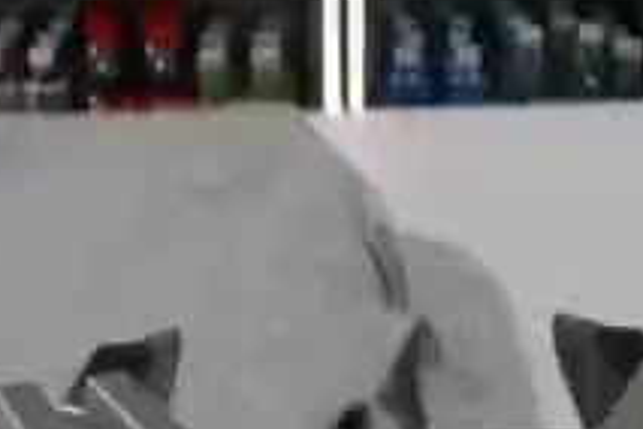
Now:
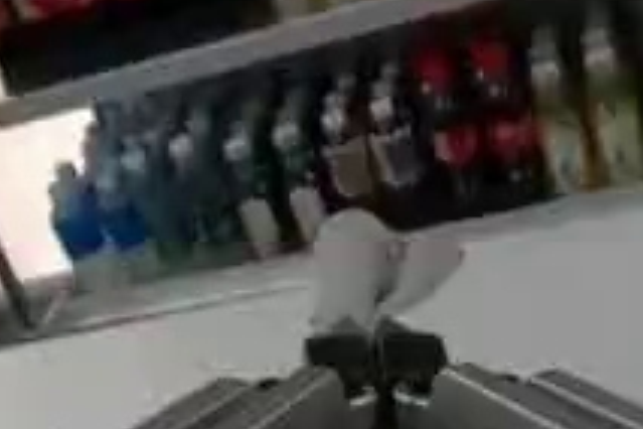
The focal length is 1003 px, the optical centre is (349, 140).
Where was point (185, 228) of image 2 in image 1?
out of view
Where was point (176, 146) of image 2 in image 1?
out of view
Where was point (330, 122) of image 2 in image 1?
out of view
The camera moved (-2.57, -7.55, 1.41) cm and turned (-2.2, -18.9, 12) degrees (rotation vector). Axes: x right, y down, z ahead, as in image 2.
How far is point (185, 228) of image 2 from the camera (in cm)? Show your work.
In image 1: out of view, so can't triangulate
Depth by eye: about 144.8 cm
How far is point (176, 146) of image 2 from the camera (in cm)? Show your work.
In image 1: out of view, so can't triangulate
Depth by eye: about 140.7 cm
